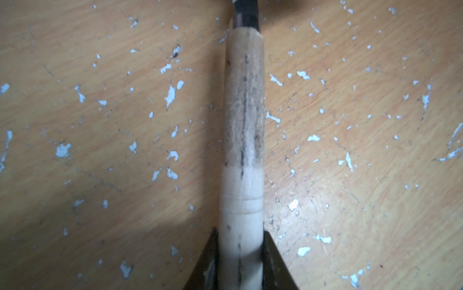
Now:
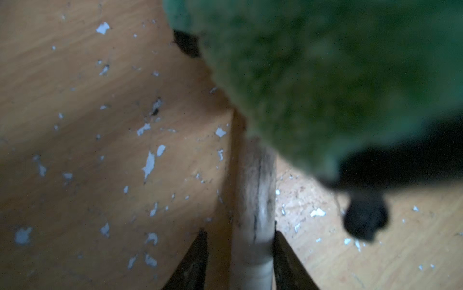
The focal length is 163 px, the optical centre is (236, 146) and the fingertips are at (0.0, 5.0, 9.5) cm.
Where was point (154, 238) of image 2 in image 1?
[175, 155]
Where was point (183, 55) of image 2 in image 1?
[197, 15]
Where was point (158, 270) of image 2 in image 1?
[178, 182]
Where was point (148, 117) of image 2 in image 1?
[169, 59]
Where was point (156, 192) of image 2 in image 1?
[176, 118]
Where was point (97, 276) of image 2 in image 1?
[125, 186]
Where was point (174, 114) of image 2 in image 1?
[191, 57]
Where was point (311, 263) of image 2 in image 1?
[311, 180]
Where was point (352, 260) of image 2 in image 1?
[346, 179]
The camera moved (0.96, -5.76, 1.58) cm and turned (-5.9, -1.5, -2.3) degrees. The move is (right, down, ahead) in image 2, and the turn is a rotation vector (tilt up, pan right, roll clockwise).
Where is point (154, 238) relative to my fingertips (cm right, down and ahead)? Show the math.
In image 1: (175, 155)
Lens distortion: small
Without the rotation = (175, 155) rotated by (5.9, 1.5, 2.3) degrees = (180, 136)
Shift in y = 136 − 238 = -102 px
Pixels from centre = 136 − 146 = -10 px
Depth = (focal length × move down − pixels from centre × move ahead) ÷ shift = (163 × (-5.76) − (-10) × 1.58) ÷ (-102) = (-938.88 − (-15.8)) ÷ (-102) = -923.08 ÷ (-102) = 9.0 cm
Right of the camera ≈ -4.6 cm
Down from the camera ≈ 4.8 cm
Offset = (right, down, depth) − fingertips = (-4.6, 4.8, 9.0) − (0.0, 5.0, 9.5) = (-4.6, -0.2, -0.5) cm
If I closed now, would that point be between the fingertips? maybe
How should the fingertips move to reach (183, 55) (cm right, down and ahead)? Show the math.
In image 1: (197, 15)
Lens distortion: small
Without the rotation = (197, 15) rotated by (5.9, 1.5, 2.3) degrees = (204, -16)
Shift in y = -16 − 55 = -71 px
Pixels from centre = -16 − 146 = -162 px
Depth = (focal length × move down − pixels from centre × move ahead) ÷ shift = (163 × (-5.76) − (-162) × 1.58) ÷ (-71) = (-938.88 − (-255.96)) ÷ (-71) = -682.92 ÷ (-71) = 9.6 cm
Right of the camera ≈ -3.2 cm
Down from the camera ≈ -5.1 cm
Offset = (right, down, depth) − fingertips = (-3.2, -5.1, 9.6) − (0.0, 5.0, 9.5) = (-3.2, -10.1, 0.1) cm
If I closed now, would that point be between the fingertips? no
